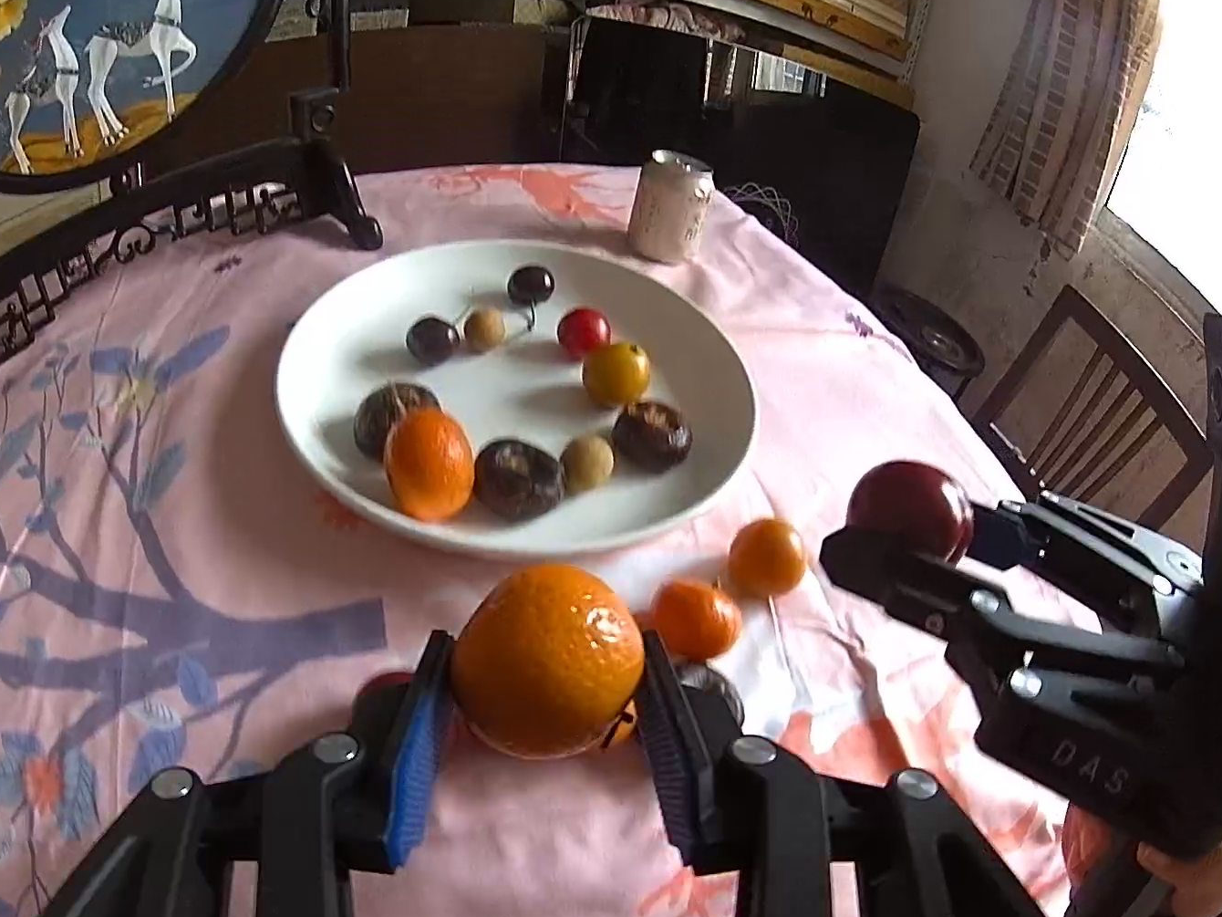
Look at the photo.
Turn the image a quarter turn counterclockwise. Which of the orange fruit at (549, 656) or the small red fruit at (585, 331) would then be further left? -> the small red fruit
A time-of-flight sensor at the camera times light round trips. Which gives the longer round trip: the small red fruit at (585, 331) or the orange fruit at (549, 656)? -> the small red fruit
